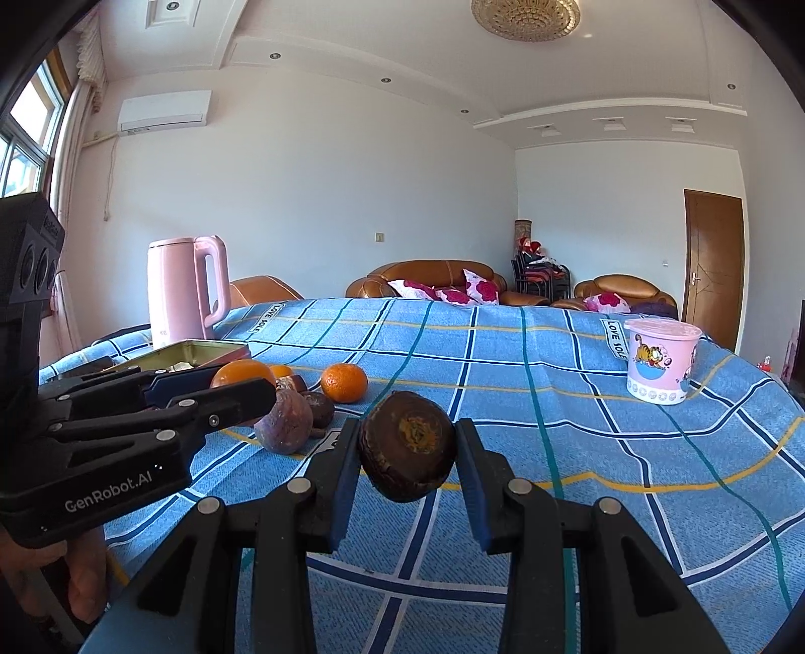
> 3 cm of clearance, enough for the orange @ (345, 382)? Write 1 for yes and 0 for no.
0
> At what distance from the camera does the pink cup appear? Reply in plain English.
Measured from the camera, the pink cup is 24 cm away.
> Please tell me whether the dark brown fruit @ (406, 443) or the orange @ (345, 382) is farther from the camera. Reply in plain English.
Comparing the orange @ (345, 382) and the dark brown fruit @ (406, 443), the more distant object is the orange.
